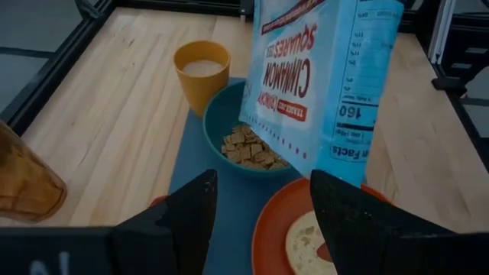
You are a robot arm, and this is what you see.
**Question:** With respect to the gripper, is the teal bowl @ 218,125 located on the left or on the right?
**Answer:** left

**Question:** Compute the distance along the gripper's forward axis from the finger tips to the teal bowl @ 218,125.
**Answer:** 24.6 cm

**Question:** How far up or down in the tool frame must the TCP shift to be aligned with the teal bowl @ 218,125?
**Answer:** down: 4.8 cm

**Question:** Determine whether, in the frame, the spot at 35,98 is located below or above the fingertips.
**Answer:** above

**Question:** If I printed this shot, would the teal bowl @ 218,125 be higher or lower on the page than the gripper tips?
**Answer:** higher

